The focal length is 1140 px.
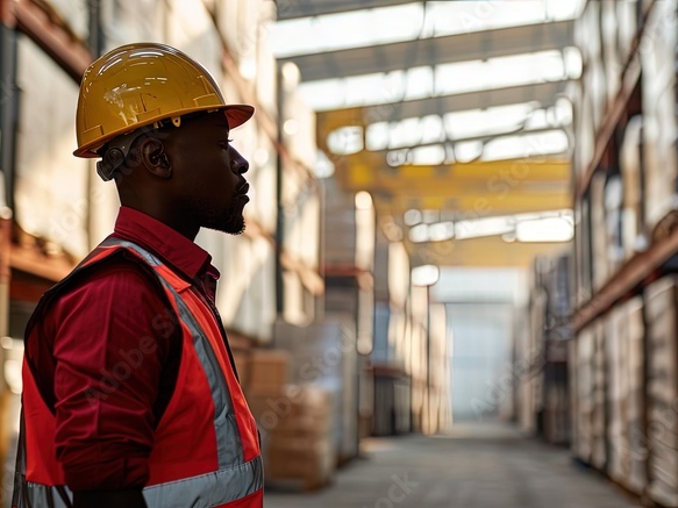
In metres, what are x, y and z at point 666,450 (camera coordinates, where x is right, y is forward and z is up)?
(1.90, 6.55, -1.14)

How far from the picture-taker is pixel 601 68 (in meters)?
10.3

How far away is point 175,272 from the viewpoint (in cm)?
168

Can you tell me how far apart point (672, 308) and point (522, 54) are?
9.86 m

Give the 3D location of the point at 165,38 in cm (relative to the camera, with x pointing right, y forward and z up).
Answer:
(-108, 720, 134)

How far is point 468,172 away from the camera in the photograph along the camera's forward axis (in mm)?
19918

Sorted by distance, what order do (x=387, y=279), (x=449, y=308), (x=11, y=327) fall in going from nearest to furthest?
(x=11, y=327) < (x=387, y=279) < (x=449, y=308)

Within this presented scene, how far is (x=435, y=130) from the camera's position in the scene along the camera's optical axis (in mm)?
19531

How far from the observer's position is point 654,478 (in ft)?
23.5

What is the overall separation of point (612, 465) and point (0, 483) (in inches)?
237

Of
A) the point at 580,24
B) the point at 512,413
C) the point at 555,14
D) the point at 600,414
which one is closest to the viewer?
the point at 600,414

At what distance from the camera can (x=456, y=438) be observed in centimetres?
2149

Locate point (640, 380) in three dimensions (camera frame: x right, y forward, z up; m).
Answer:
(2.00, 7.50, -0.84)

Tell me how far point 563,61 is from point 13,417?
13.0 meters

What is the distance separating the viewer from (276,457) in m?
9.46

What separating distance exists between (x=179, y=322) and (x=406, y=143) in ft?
60.2

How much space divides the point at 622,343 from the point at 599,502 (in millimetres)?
1198

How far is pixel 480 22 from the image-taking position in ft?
49.2

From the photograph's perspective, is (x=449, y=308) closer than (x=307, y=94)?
No

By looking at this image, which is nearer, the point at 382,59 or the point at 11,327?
the point at 11,327

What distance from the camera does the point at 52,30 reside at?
18.2 feet

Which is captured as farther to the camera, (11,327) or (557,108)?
(557,108)

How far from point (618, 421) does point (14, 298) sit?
15.7 feet
